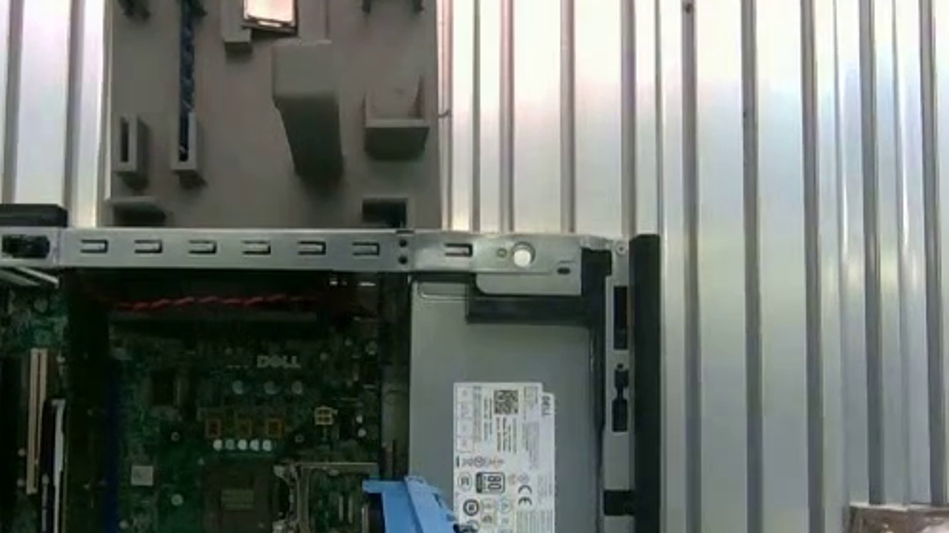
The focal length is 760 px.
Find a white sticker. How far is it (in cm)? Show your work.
Position in the image: (504, 469)
Endpoints: (454, 475), (555, 475)
Span in pixels = 555 - 454 = 101 px
True span ≈ 4.2 cm
Distance from the camera = focal length * true span / span in pixels = 760 * 4.2 / 101 = 31.6 cm
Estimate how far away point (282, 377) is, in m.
0.457
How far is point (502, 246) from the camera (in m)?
0.309
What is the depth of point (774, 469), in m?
0.480
